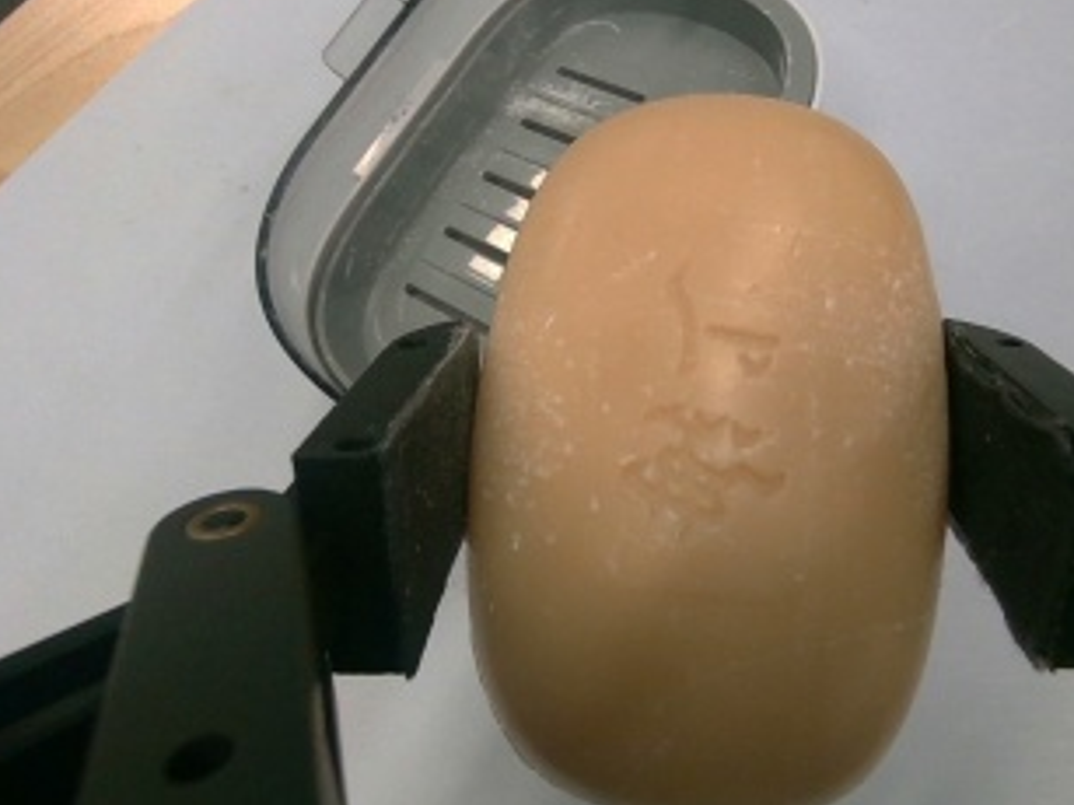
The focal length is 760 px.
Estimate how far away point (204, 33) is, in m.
0.225
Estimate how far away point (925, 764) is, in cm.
17.8
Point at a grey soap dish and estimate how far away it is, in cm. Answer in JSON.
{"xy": [512, 54], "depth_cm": 18.2}
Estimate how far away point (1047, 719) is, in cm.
18.1
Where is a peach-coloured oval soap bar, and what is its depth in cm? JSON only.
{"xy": [708, 505], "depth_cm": 7.9}
